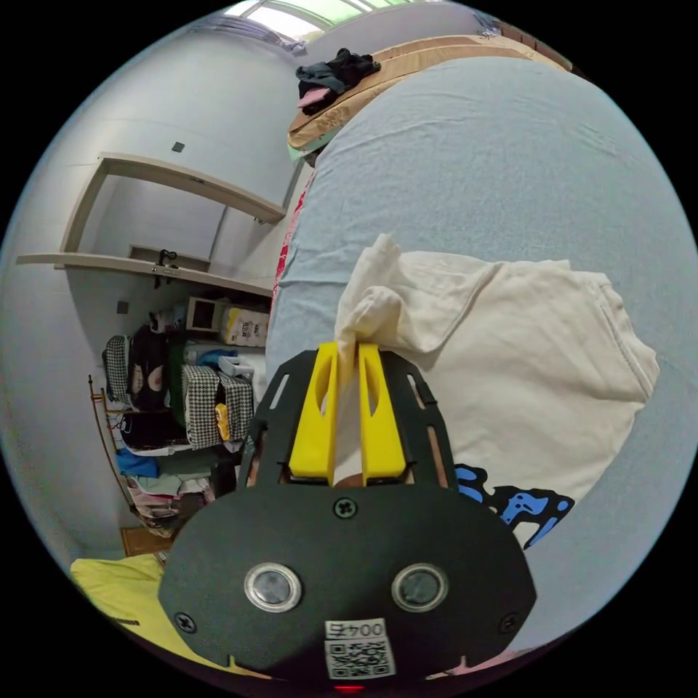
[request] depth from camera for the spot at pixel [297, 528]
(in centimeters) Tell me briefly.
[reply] The spot at pixel [297, 528] sits about 4.0 centimeters away.
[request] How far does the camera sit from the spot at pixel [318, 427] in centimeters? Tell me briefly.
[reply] I'd estimate 7.3 centimeters.
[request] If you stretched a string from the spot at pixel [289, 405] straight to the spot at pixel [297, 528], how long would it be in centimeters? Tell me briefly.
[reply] Around 4.8 centimeters.
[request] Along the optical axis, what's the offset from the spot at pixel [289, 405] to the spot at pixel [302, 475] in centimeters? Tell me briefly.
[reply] I'd say -2.0 centimeters.
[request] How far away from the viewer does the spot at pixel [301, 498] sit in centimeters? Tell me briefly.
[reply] Depth: 4.7 centimeters.
